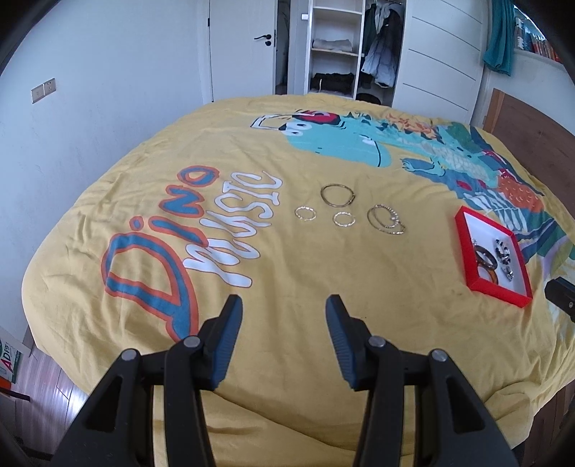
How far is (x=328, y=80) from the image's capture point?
4.422 ft

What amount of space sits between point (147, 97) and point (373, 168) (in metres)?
1.741

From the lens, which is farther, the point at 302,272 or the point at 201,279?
the point at 302,272

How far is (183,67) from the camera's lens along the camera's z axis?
1427 millimetres

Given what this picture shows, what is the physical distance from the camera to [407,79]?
42.01 inches

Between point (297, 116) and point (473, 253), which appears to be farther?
point (297, 116)

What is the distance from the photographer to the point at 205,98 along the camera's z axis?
6.285ft

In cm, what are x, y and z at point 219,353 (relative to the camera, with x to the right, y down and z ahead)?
(-2.5, 4.2, 7.3)

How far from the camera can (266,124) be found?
70.0 cm

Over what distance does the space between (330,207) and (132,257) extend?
0.359m

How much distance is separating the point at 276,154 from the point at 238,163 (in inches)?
4.09

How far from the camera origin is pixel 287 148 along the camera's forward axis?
0.560 m

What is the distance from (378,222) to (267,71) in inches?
69.81

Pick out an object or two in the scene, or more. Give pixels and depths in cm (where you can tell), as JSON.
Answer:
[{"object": "red tray", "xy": [464, 230], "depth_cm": 34.8}, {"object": "open wardrobe", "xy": [334, 50]}, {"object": "large bangle", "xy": [338, 195]}, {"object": "yellow bedspread", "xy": [288, 273], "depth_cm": 29.5}, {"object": "white door", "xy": [244, 47]}]

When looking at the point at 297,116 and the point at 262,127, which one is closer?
the point at 262,127

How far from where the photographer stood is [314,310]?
26.1cm

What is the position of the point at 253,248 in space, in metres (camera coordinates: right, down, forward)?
(-0.045, 0.009, 0.320)

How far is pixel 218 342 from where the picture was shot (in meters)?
0.077
